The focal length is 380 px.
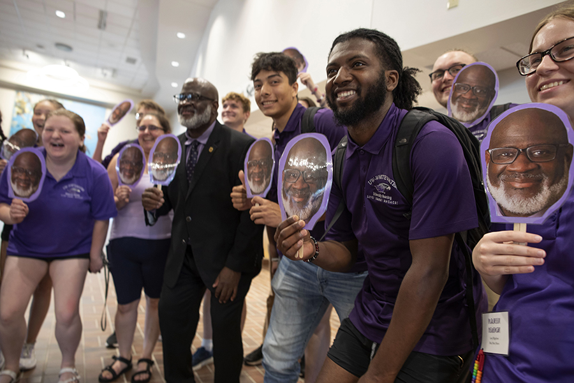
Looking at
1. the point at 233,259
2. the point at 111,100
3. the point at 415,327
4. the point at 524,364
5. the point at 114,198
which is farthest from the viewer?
the point at 111,100

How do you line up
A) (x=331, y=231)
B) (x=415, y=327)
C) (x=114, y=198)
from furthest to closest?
1. (x=114, y=198)
2. (x=331, y=231)
3. (x=415, y=327)

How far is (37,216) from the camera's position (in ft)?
7.57

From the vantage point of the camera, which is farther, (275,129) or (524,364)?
(275,129)

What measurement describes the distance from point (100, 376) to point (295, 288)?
164cm

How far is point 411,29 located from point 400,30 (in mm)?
118

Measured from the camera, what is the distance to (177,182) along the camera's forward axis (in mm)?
2340

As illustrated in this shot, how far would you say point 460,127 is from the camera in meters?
1.17

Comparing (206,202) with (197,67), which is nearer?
(206,202)

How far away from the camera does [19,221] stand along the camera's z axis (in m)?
2.20

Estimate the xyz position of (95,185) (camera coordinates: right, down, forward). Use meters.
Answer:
(-1.27, -0.04, 2.49)

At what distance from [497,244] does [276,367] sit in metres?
1.21

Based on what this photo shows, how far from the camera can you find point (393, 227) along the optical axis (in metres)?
1.21

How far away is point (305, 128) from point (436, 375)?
125 centimetres

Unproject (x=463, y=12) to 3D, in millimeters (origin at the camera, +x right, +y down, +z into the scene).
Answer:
(1217, -1230, 2580)

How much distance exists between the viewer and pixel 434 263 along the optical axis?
3.48 ft

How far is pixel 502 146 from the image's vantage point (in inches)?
33.8

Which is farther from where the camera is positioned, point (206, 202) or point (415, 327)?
point (206, 202)

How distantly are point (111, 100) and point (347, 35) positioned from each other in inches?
562

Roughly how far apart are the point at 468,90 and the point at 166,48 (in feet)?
30.2

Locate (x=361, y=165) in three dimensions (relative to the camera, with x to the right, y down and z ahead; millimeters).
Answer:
(254, -88, 1284)

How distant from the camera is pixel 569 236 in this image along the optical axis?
0.82 m

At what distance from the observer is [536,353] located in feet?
2.71
